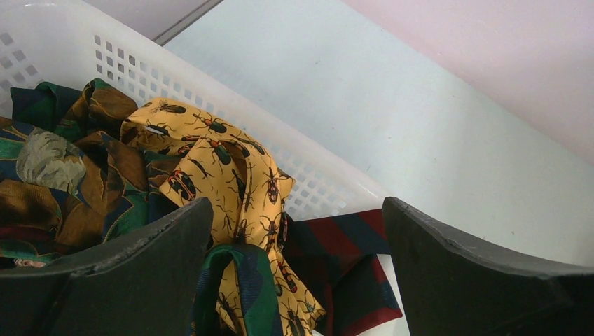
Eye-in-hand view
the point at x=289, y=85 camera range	40.7 centimetres.
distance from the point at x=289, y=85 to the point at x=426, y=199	23.7 centimetres.
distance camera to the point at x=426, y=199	39.3 centimetres.
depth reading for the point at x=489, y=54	50.2 centimetres.
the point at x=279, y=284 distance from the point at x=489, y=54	51.8 centimetres.
